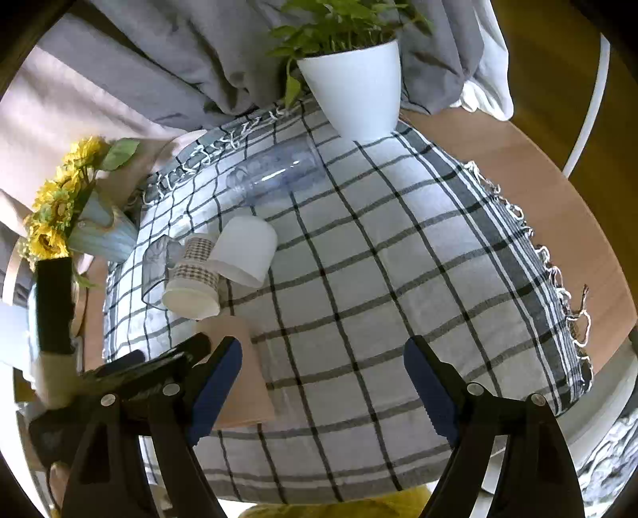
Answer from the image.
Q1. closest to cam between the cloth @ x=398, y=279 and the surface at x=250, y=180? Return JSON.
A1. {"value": "cloth @ x=398, y=279"}

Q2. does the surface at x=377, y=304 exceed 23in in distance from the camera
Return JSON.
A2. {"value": false}

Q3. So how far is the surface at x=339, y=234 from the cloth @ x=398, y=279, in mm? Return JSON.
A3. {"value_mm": 85}

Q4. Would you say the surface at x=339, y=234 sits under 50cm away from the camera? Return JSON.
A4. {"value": true}

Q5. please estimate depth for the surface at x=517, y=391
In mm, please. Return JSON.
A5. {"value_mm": 153}

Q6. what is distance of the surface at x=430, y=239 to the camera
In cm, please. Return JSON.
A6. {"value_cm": 23.9}

